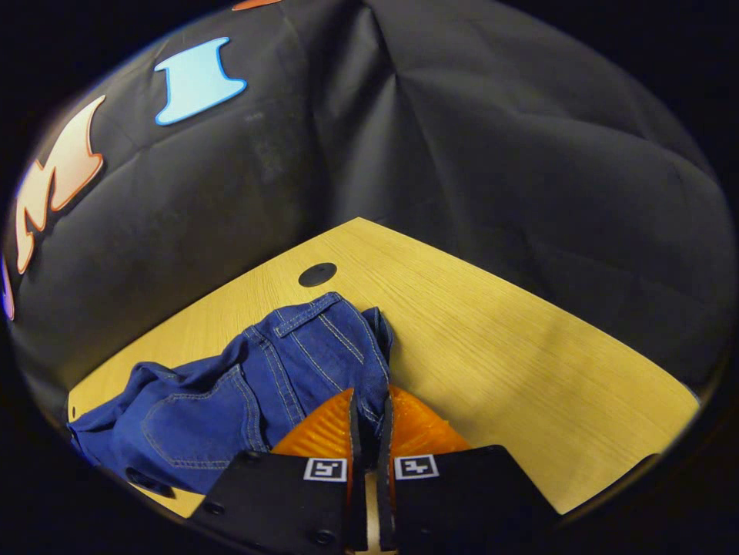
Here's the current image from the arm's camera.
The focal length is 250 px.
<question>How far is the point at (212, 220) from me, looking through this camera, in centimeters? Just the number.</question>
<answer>38.6</answer>
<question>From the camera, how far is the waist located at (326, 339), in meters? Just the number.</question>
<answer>0.194</answer>
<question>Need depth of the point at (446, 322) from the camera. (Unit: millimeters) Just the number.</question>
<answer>202</answer>
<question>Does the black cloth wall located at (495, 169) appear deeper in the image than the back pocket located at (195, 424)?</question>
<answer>yes</answer>
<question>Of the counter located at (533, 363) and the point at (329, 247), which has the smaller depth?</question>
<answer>counter located at (533, 363)</answer>
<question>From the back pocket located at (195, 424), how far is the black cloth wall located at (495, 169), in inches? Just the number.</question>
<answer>27.8</answer>
